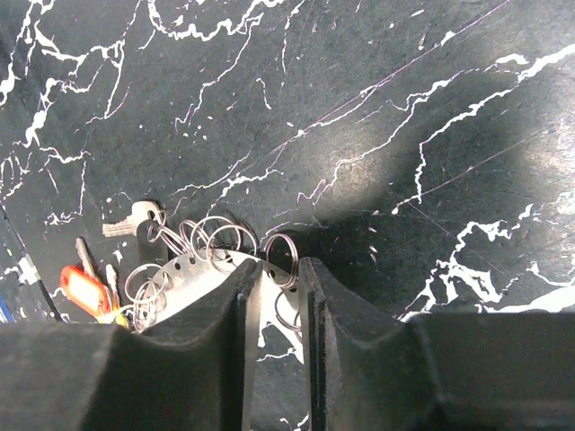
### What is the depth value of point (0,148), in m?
0.242m

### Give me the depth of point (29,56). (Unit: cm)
20.3cm

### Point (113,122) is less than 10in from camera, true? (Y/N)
Y

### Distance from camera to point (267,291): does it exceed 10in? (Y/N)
N

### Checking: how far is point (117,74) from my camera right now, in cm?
17.6cm

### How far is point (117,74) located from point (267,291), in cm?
13.2cm

